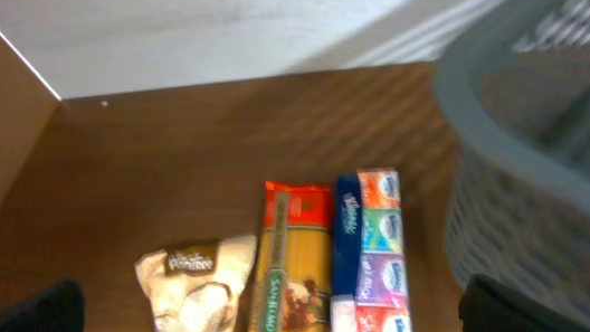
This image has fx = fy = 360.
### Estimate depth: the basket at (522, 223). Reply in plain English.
I'd estimate 22 cm.

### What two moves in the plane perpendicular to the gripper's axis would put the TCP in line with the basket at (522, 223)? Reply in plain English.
Go 14 cm to the right and 6 cm down.

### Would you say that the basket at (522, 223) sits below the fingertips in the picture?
No.

